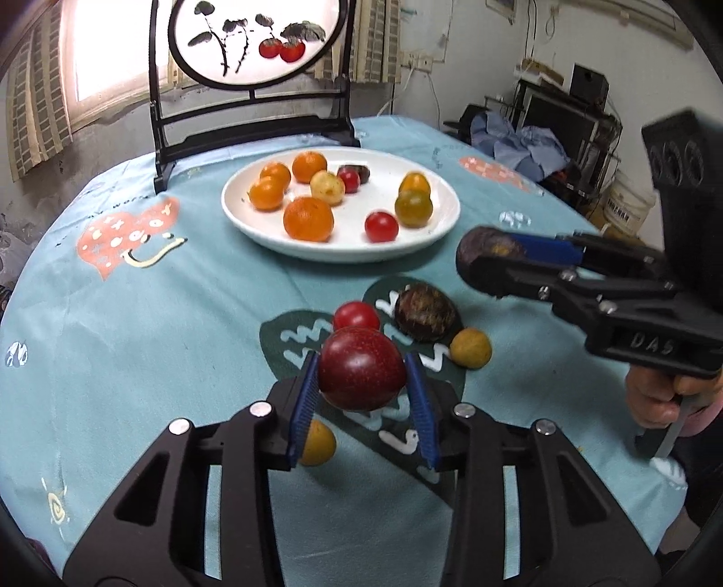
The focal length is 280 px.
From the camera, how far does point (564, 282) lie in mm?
92

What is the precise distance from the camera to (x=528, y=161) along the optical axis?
0.863m

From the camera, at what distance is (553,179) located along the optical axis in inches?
31.59

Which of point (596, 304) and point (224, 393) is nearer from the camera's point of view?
point (596, 304)

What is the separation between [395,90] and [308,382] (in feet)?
4.265

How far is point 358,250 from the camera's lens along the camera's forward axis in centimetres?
19.5

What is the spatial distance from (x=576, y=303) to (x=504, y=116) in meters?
1.577

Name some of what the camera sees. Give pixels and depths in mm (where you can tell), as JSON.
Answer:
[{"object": "white plate", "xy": [253, 226]}, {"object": "dark red plum", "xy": [362, 375], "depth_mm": 104}, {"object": "red tomato", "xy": [356, 316], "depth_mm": 169}]

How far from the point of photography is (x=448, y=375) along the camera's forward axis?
170 millimetres

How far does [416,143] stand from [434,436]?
0.552 meters

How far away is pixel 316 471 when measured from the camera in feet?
0.393

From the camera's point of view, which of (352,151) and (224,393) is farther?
(352,151)

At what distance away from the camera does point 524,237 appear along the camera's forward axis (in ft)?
0.474

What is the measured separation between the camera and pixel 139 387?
0.132 metres

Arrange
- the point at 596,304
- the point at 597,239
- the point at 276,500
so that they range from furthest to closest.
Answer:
the point at 597,239
the point at 276,500
the point at 596,304

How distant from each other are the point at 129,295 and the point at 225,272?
0.319ft

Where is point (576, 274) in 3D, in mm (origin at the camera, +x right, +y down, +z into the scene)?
(88, -5, 89)

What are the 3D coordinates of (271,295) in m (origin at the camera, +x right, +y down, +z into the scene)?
(-0.067, 0.007, 0.201)
